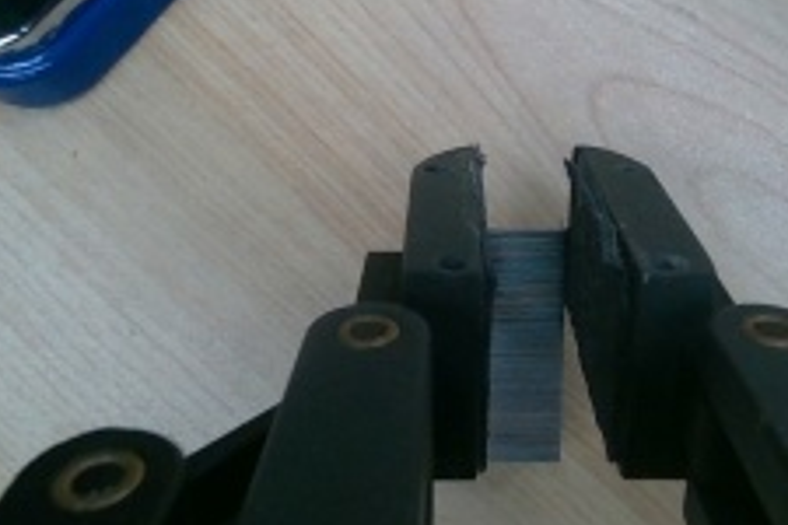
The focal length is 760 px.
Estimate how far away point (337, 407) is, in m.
0.06
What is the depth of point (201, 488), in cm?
6.1
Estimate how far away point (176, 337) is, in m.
0.12
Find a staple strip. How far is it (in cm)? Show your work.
Pixel: (527, 341)
Edge pixels: (525, 232), (525, 460)
Size in pixels = 460 - 232 = 228 px
True size ≈ 2.8 cm
Depth = focal length × true size / size in pixels = 760 × 2.8 / 228 = 9.3 cm
